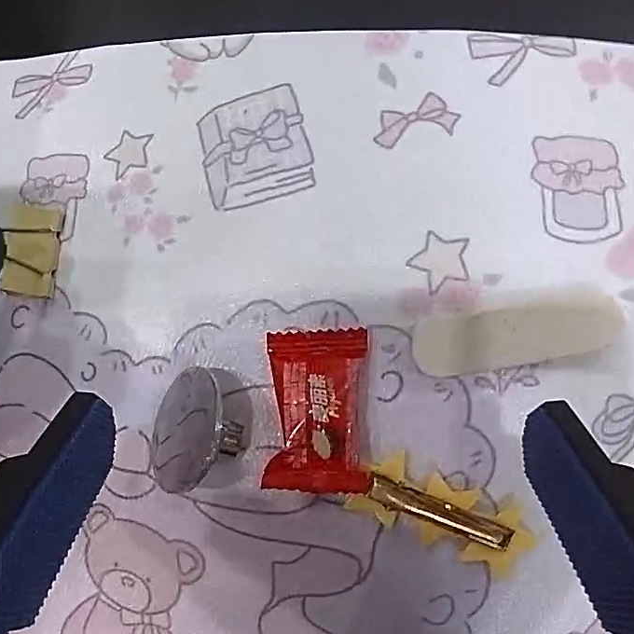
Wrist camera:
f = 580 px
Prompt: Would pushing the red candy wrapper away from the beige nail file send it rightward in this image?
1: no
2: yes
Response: 1

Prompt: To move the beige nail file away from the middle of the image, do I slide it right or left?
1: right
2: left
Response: 1

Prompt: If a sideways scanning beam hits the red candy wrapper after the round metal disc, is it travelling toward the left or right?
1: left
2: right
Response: 2

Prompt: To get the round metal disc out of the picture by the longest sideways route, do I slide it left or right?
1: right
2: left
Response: 1

